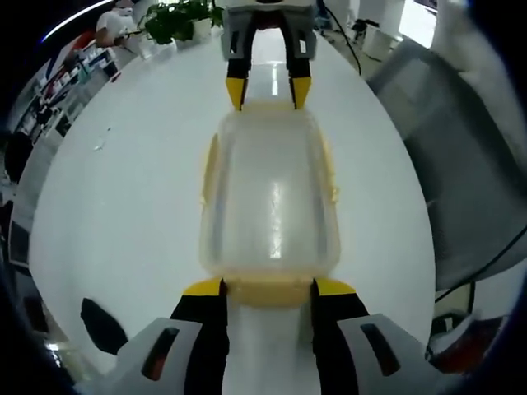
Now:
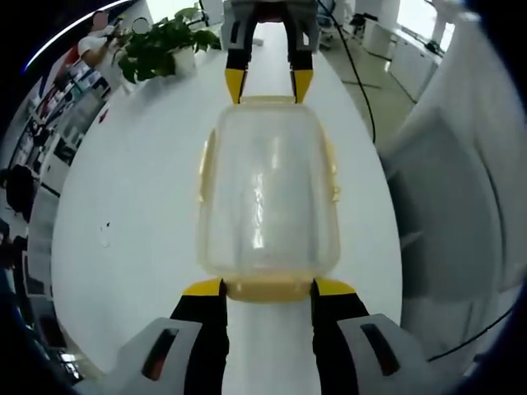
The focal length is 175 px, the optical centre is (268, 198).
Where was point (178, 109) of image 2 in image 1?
[194, 57]
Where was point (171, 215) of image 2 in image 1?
[178, 103]
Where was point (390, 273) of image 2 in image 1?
[398, 153]
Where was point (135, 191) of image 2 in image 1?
[145, 101]
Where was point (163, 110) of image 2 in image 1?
[180, 59]
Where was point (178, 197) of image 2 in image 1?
[188, 93]
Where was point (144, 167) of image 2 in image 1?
[158, 87]
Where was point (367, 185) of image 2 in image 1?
[357, 92]
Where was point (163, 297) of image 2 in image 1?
[143, 169]
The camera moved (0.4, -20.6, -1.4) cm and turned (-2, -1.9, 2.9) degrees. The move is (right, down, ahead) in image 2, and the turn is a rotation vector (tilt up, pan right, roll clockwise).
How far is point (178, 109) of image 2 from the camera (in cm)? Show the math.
In image 1: (194, 57)
Lens distortion: too large to triangulate
Estimated depth: about 38.7 cm
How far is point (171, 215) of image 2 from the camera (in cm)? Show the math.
In image 1: (178, 103)
Lens distortion: too large to triangulate
Estimated depth: about 27.4 cm
